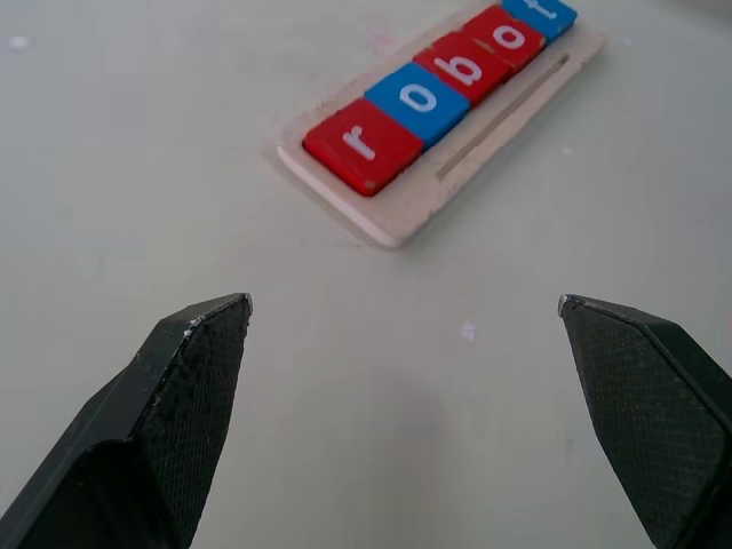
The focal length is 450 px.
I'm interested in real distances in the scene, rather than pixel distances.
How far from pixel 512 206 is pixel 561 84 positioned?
0.074 meters

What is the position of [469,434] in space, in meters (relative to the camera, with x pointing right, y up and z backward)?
(0.030, -0.045, -0.129)

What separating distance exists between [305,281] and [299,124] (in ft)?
0.205

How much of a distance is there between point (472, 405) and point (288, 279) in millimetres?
68

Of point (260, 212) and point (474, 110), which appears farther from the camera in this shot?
point (474, 110)

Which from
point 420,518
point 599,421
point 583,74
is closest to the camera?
point 599,421

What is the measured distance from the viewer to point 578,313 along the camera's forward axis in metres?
0.095

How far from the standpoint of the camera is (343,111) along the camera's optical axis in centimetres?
16.4

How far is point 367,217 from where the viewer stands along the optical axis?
153 mm

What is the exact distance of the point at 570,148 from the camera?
19.0 centimetres

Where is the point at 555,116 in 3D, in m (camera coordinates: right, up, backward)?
(0.084, 0.071, -0.198)

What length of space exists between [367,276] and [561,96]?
13.4 cm

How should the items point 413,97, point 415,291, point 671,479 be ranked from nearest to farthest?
point 671,479 → point 415,291 → point 413,97

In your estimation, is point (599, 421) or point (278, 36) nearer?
point (599, 421)

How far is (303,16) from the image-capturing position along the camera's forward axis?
20.0 centimetres

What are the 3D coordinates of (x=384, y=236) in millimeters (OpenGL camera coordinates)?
(6, 13, -151)

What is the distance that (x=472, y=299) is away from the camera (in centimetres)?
15.0

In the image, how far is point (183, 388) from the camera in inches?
2.64

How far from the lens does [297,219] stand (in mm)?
153

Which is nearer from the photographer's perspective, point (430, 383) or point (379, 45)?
point (430, 383)

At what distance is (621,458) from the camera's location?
7.9 centimetres
